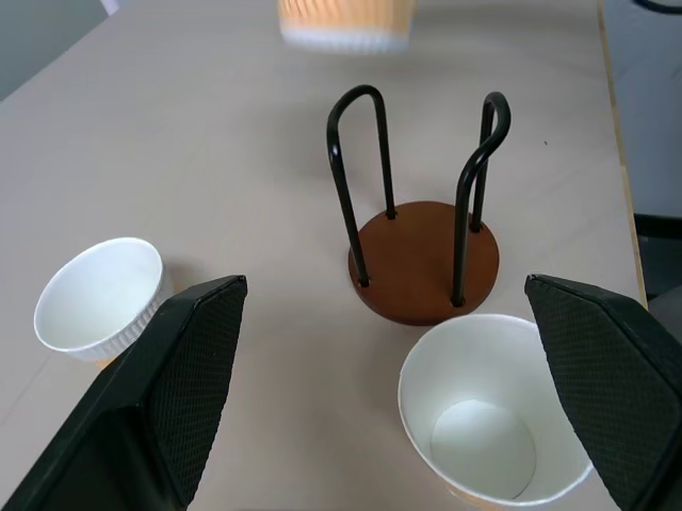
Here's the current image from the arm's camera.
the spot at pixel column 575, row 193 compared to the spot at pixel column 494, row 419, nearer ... spot at pixel column 494, row 419
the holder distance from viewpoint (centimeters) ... 30.8
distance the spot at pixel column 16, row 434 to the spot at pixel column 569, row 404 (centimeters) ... 34.0
